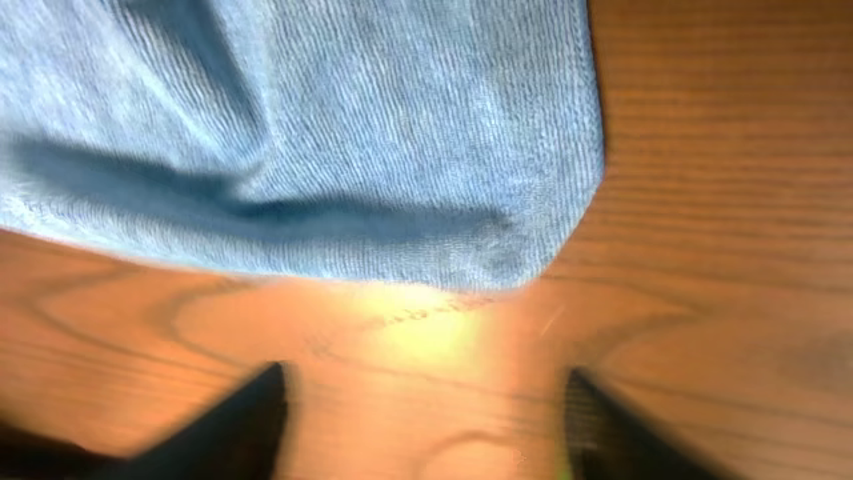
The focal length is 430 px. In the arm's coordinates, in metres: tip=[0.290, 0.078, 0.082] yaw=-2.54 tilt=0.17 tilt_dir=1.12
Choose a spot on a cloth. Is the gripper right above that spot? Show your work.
Cloth: pixel (317, 139)
Going straight down, the gripper lands at: (459, 211)
Gap right in the picture ≈ -0.057 m
Gap up in the picture ≈ 0.027 m
Picture right, in the arm's axes = (cos(yaw), sin(yaw)) = (cos(-2.54), sin(-2.54)) = (-0.824, -0.566)
Picture up, in the arm's axes = (-sin(yaw), cos(yaw)) = (0.566, -0.824)
Move = gap right * picture right + gap up * picture up = -0.057 * (-0.824, -0.566) + 0.027 * (0.566, -0.824) = (0.062, 0.010) m
Target = tip + move = (0.290, 0.078) + (0.062, 0.010) = (0.352, 0.088) m
Distance to move = sqrt(0.062^2 + 0.010^2) = 0.063 m
Lined up (within 0.02 m)? 0.063 >= 0.02, so no
